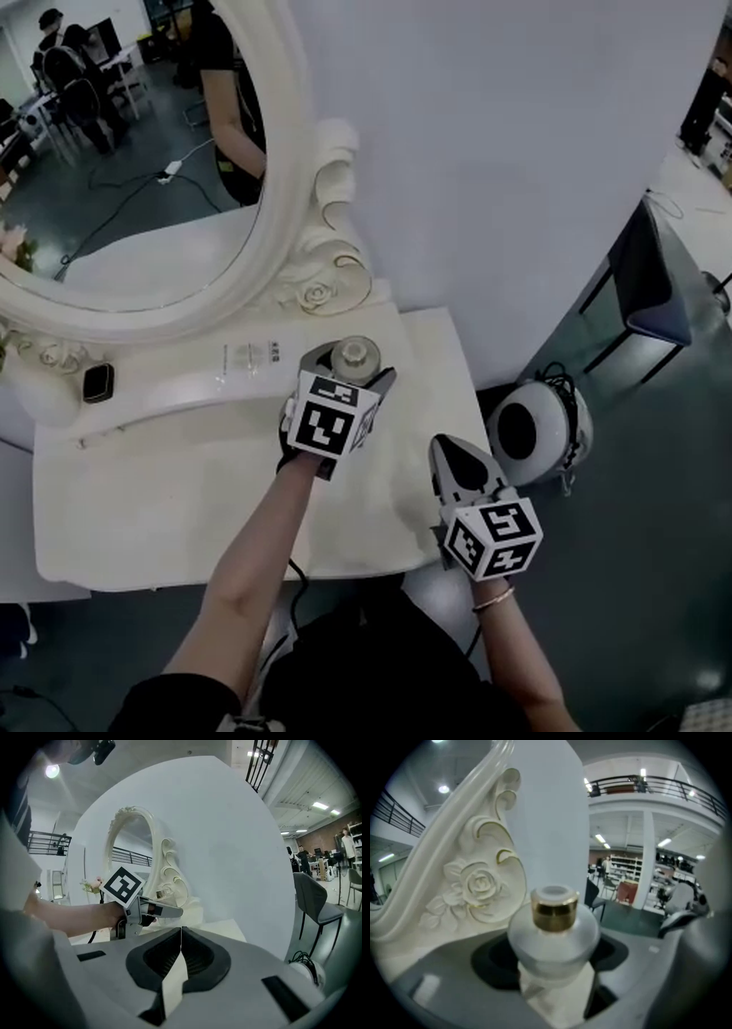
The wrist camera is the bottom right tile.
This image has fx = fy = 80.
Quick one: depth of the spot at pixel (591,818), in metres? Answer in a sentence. The z-distance from the camera to the spot at pixel (591,818) is 2.189 metres.
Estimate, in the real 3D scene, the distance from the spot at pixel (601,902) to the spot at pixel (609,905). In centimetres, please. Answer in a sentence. The straight-line distance between the spot at pixel (601,902) and the spot at pixel (609,905) is 131.8 centimetres.
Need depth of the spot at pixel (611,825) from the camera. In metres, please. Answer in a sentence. The range from the camera to the spot at pixel (611,825) is 2.379 metres.
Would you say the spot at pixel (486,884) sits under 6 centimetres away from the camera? no
